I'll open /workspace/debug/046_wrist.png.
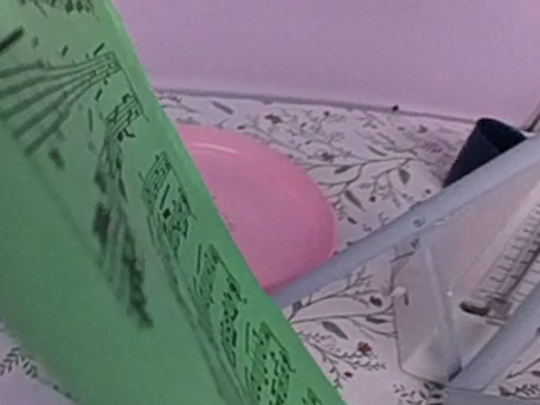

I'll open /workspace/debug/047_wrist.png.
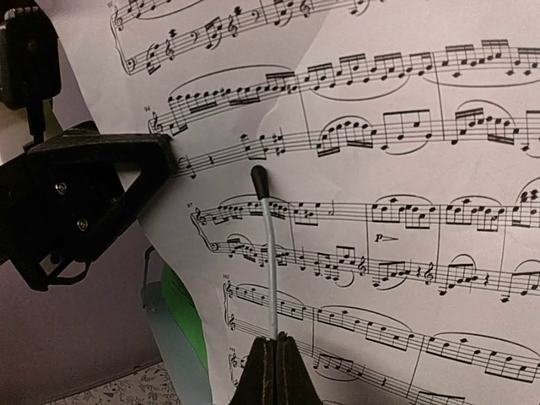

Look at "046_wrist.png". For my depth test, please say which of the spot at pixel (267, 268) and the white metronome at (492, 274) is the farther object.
The spot at pixel (267, 268) is further.
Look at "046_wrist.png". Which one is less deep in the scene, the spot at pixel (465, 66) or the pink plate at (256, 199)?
The closer one is the pink plate at (256, 199).
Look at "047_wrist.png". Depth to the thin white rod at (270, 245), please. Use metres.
Somewhere near 0.114 metres.
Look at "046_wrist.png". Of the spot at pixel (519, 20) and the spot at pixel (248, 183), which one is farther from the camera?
It would be the spot at pixel (519, 20).
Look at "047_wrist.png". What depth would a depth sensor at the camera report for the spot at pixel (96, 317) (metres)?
It's 0.680 metres away.
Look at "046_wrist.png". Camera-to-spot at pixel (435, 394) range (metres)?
Approximately 0.396 metres.
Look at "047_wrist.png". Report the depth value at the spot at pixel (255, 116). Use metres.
I'd say 0.094 metres.
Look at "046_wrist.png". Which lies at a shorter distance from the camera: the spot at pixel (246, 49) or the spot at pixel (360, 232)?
The spot at pixel (360, 232), I think.
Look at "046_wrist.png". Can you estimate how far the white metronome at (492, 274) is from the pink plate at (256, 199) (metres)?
Around 0.213 metres.
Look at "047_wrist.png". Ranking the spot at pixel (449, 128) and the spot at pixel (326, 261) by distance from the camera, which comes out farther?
It would be the spot at pixel (326, 261).
